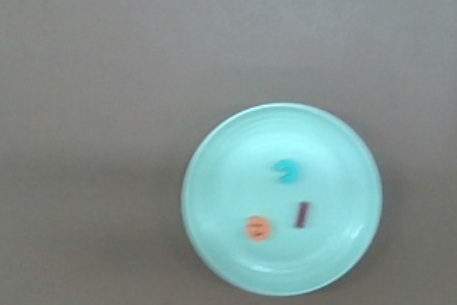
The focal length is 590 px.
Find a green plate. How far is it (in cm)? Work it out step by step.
Pixel: (283, 185)
Edge pixels: (182, 199), (381, 199)
Size in pixels = 381 − 182 = 199 px
True size ≈ 20.0 cm
Distance = focal length × true size / size in pixels = 590 × 20.0 / 199 = 59.3 cm
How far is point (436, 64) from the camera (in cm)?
59.2
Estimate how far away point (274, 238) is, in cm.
61.7
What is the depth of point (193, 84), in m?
0.61
